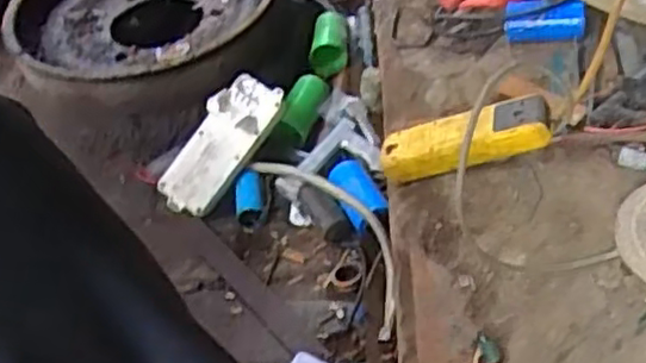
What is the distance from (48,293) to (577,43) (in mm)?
823

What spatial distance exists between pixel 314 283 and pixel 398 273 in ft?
0.627

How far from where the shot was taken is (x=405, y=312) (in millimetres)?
786

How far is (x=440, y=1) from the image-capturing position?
103.8 cm

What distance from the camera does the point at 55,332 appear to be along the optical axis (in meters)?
0.220

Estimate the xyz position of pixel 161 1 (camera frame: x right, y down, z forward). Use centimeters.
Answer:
(-27.1, -31.5, 141.2)

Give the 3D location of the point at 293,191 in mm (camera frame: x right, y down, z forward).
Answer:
(-35, 13, 1066)

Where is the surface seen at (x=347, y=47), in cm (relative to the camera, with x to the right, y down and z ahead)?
(4.4, -22.1, 126.7)

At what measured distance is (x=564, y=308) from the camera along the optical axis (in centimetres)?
68.7

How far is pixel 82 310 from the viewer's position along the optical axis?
22.7 centimetres

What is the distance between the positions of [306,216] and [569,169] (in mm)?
381

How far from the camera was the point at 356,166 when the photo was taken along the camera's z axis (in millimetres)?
1042

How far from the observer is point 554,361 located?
2.141 feet

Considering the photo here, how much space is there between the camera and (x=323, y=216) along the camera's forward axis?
3.373 ft

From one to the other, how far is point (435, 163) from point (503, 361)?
0.770 ft

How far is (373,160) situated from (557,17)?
1.061ft

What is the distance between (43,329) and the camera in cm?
21.6

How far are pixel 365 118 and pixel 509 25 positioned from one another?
0.290m
